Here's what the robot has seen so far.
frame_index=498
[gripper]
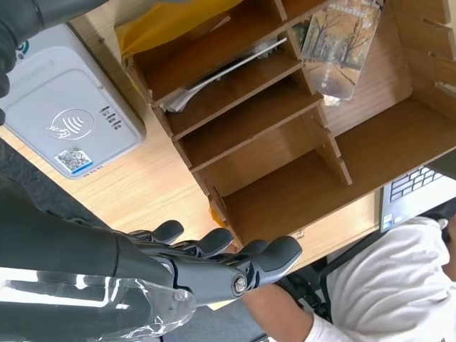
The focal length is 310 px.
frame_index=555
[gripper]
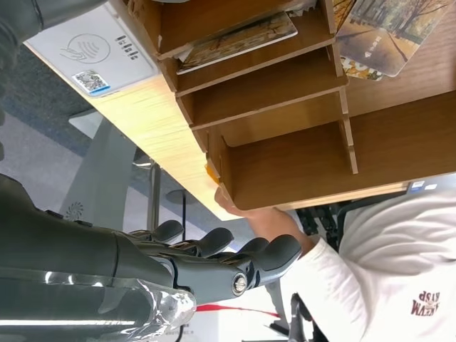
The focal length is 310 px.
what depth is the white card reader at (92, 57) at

9.4 in or so.

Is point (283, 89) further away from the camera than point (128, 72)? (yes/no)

No.

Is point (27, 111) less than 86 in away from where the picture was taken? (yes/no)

Yes.

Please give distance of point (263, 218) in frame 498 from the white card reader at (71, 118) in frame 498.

Best guess: 6.8 in.

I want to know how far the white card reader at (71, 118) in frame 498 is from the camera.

9.2 in or so.

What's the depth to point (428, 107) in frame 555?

Approximately 9.0 in.

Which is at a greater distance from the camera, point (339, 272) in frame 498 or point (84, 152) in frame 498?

Point (339, 272) in frame 498 is more distant.

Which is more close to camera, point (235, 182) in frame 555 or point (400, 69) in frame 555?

Pretty sure it's point (400, 69) in frame 555.

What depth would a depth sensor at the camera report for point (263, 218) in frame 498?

9.8 in.

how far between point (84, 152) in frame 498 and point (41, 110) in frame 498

Somewhere around 1.9 in.

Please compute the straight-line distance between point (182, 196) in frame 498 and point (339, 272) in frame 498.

~23.6 in

